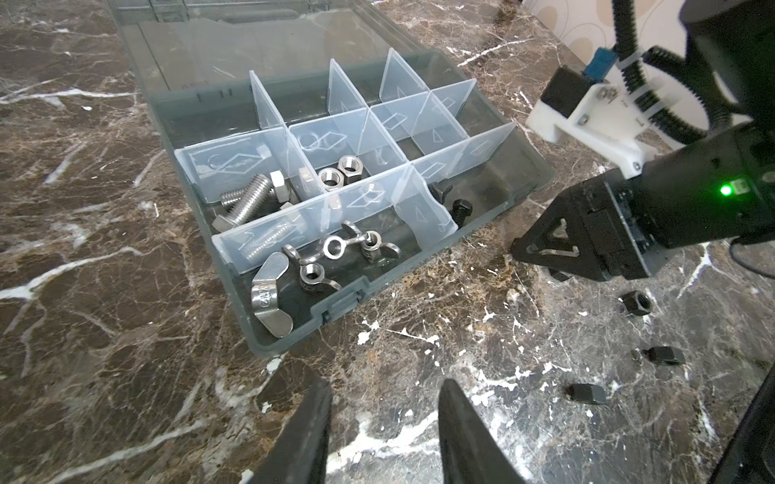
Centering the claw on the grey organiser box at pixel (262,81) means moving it 4.1 in left and 3.8 in up.
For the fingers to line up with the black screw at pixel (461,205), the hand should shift 2.9 in right.
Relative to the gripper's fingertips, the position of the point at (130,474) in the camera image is lower.
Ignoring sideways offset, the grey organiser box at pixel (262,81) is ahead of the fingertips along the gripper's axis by 7.9 in.
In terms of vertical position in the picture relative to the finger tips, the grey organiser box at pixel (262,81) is further up.
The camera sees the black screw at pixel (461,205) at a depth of 10.3 in.
